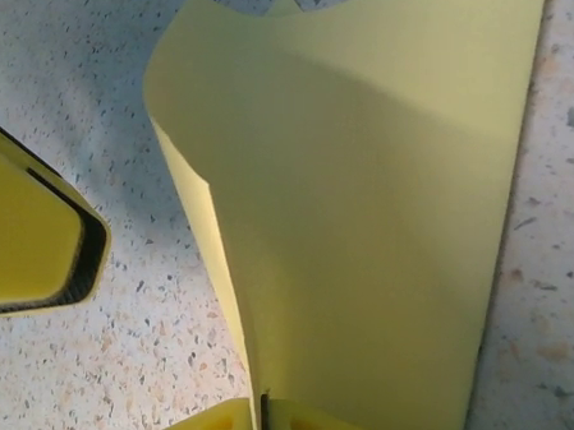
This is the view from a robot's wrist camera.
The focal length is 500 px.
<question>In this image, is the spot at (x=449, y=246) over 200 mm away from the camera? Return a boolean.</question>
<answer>false</answer>
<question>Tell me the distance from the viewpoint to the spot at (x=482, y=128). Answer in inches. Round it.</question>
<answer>About 4 in from the camera.</answer>
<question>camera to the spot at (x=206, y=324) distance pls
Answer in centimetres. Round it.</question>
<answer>That's 13 cm.</answer>
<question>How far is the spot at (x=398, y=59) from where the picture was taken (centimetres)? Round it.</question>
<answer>Roughly 11 cm.</answer>
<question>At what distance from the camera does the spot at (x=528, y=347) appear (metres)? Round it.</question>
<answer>Looks like 0.08 m.</answer>
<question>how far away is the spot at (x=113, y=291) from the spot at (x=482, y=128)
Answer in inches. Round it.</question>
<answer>It comes to 5 in.</answer>
